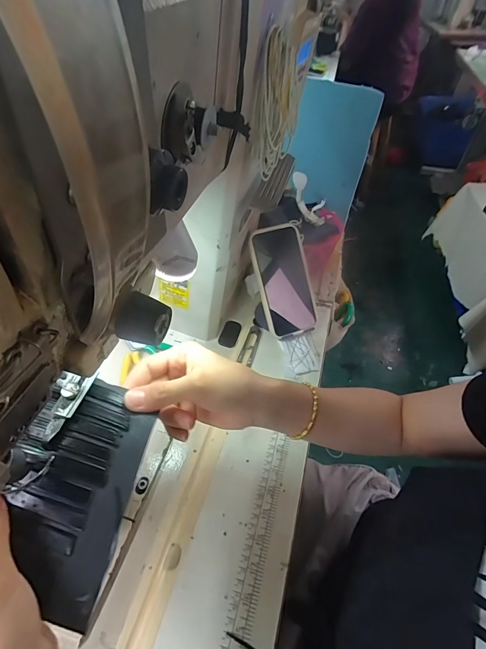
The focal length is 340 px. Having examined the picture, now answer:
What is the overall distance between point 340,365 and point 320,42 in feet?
5.660

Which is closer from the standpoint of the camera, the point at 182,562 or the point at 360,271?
the point at 182,562

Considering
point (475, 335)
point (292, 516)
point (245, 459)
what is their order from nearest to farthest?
point (292, 516) < point (245, 459) < point (475, 335)

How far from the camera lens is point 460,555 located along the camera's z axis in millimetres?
230

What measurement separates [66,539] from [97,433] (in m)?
0.063

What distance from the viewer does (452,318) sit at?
1617 mm

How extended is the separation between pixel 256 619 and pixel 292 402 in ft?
0.683

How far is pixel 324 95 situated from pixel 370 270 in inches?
57.30

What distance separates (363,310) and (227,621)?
157.8 cm

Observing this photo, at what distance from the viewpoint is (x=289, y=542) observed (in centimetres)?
35.3

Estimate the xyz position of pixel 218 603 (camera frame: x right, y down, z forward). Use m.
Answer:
(-0.023, 0.265, 0.321)

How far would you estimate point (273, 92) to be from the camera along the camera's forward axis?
267 mm

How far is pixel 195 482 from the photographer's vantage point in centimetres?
39.2

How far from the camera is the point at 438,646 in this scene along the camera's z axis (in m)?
0.209

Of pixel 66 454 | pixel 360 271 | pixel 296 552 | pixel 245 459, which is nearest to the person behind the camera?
pixel 66 454

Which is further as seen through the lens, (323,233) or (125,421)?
(323,233)

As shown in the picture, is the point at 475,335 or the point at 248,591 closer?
the point at 248,591

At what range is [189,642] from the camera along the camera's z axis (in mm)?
303

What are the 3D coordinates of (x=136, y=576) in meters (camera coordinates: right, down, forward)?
(-0.104, 0.245, 0.329)

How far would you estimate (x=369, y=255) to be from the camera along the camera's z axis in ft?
6.379

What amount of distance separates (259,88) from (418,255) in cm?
191.7

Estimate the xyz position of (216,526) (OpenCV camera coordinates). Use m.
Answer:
(-0.029, 0.218, 0.364)

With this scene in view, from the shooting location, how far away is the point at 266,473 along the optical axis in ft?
1.316
